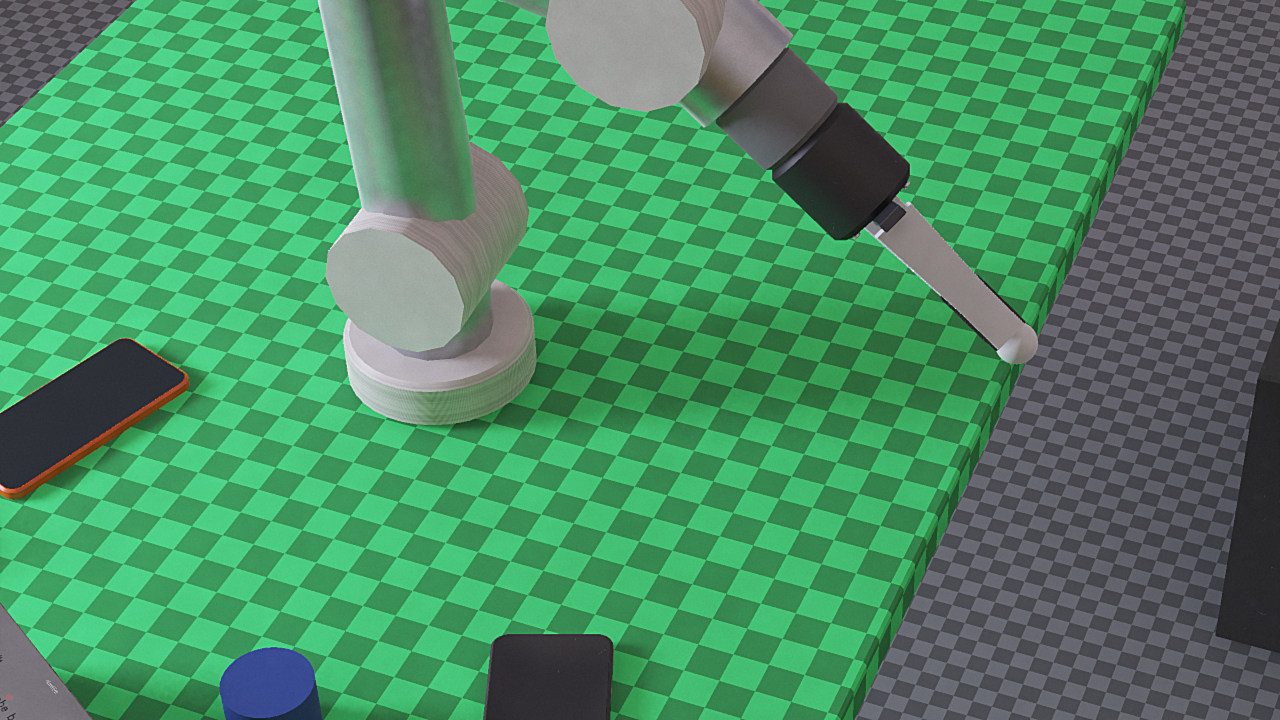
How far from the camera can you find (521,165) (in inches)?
68.48

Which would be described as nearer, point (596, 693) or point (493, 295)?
point (596, 693)

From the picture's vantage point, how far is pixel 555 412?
153.7cm

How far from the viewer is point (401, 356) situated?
1.529m

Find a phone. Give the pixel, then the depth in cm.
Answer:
(82, 413), 154.0 cm

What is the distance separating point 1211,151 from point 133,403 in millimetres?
1976

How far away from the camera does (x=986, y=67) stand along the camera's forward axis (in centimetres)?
181.2

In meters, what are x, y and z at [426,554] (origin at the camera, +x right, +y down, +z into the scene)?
(-0.125, 0.113, 1.445)

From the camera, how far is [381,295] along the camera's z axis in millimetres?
1482

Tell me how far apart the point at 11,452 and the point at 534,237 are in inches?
14.89

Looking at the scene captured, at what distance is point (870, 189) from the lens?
1.346 m

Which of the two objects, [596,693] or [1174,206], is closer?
[596,693]

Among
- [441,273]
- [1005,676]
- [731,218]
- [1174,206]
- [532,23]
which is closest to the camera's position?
[441,273]

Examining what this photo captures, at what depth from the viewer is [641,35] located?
4.320ft

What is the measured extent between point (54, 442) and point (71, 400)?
39mm

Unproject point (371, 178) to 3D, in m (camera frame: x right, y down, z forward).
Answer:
(-0.157, -0.106, 1.448)

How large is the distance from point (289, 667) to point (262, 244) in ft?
1.433

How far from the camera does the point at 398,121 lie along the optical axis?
1414 millimetres
